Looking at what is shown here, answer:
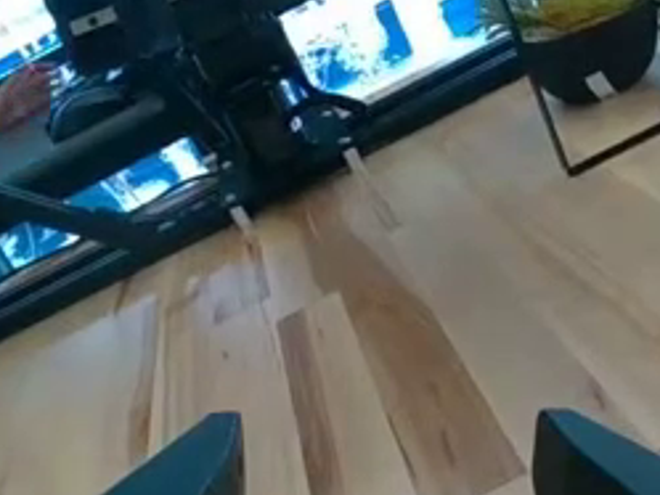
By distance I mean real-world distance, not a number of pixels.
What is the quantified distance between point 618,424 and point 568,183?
0.230 meters

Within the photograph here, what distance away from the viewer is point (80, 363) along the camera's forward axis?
0.631 m

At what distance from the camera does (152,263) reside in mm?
754

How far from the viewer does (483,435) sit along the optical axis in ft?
1.179

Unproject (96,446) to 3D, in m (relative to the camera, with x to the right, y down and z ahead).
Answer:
(-0.139, 0.119, 0.505)

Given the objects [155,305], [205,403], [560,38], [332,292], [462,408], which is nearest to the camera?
[462,408]

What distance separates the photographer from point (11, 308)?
76.5cm

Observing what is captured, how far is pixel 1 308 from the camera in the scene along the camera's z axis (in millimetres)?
776

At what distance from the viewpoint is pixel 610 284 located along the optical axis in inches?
16.38

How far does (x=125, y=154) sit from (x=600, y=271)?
2.650 ft

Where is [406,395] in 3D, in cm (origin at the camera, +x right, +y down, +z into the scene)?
(3.7, 7.1, 40.9)

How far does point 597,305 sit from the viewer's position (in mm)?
405

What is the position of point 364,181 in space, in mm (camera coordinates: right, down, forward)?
(27, -52, 692)

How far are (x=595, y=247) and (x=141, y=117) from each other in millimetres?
777

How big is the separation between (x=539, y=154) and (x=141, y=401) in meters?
0.309

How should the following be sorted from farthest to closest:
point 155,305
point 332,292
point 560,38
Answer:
1. point 155,305
2. point 560,38
3. point 332,292

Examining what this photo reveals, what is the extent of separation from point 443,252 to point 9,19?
222.5cm

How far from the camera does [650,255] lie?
42.2 cm

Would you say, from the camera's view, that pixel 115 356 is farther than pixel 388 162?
No

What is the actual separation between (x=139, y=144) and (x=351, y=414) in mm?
778

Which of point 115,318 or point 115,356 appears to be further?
point 115,318

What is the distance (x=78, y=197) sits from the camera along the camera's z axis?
112.0 centimetres
